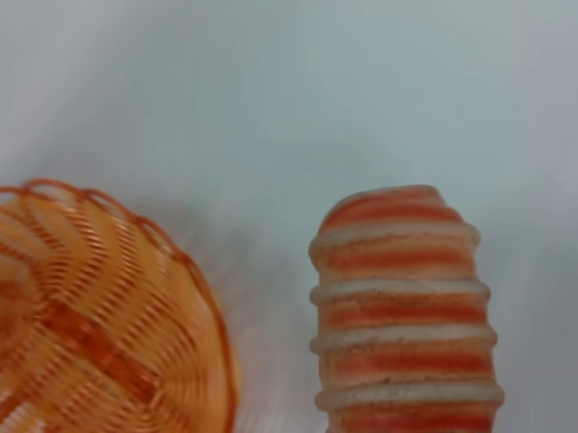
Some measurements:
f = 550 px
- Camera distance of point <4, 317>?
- Approximately 29.6 centimetres.
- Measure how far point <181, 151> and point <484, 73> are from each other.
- approx 17.4 centimetres
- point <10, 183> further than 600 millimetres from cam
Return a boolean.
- False
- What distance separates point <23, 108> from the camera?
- Looks like 34.8 centimetres.
